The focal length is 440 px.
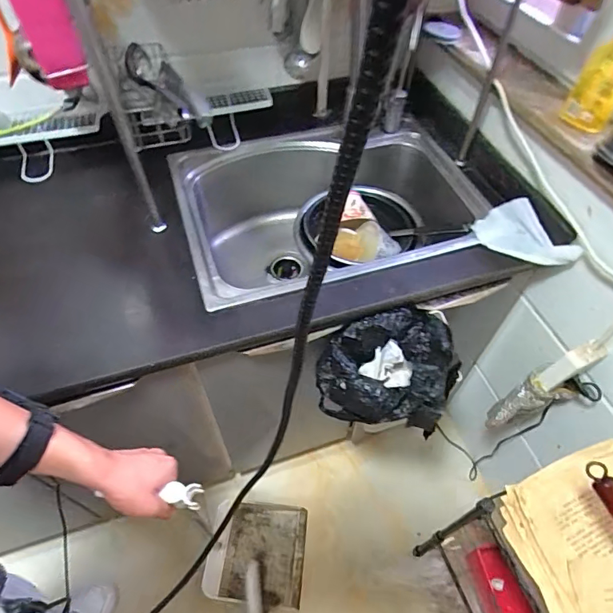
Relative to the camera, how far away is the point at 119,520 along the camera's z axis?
123.6cm

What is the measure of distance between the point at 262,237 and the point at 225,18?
0.48 m

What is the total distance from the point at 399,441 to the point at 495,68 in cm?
101.8

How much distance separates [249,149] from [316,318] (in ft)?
1.72

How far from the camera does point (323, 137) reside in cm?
105.3

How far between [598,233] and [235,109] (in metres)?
0.74

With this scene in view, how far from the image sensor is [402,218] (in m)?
1.06

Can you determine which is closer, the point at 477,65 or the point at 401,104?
the point at 477,65

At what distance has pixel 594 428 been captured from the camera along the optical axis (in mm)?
1078

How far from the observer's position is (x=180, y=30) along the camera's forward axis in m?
0.94

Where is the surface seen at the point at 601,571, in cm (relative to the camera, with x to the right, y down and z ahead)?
(46.0, 41.3, 69.3)

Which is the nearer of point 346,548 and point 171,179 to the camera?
point 171,179

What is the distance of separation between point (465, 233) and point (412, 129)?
13.43 inches

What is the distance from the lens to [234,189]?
1.13 metres

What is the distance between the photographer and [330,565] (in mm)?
1154

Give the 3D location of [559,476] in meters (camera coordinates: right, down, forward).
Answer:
(0.437, 0.294, 0.767)

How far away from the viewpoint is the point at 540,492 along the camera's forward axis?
763 mm

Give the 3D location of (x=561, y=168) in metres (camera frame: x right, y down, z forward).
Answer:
(0.436, -0.236, 0.758)

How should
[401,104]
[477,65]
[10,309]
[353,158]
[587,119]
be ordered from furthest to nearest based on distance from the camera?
1. [401,104]
2. [477,65]
3. [10,309]
4. [587,119]
5. [353,158]

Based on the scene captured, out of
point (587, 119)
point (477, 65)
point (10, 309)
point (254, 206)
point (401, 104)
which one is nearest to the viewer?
point (587, 119)

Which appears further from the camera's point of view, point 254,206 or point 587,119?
point 254,206

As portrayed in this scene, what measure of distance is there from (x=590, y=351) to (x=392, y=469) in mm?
744

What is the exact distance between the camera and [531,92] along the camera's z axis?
867 mm
